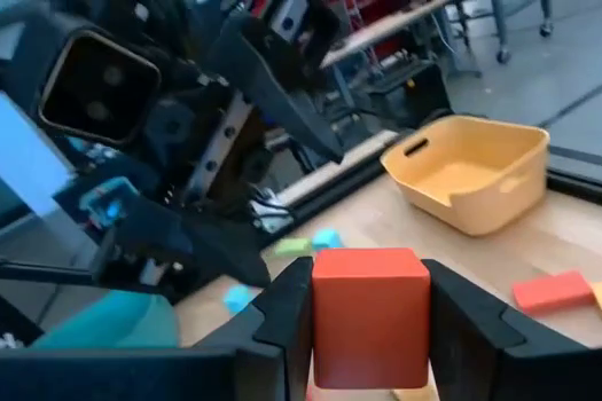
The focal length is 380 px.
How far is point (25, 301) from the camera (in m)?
3.05
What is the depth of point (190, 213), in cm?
18.8
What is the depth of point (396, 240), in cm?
51.7
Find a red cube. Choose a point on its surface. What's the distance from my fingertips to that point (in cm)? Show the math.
Where the fingertips would meet: pixel (368, 271), depth: about 10.9 cm
Red cube: pixel (369, 312), depth: about 9.3 cm
Ahead = object depth - fingertip depth = 9.3 - 10.9 = -1.6 cm
Right of the fingertips: about -0.1 cm
Down from the fingertips: about 0.7 cm
Straight-line distance = sqrt(ahead^2 + right^2 + down^2) = sqrt((-1.6)^2 + (-0.1)^2 + 0.7^2) = 1.7 cm
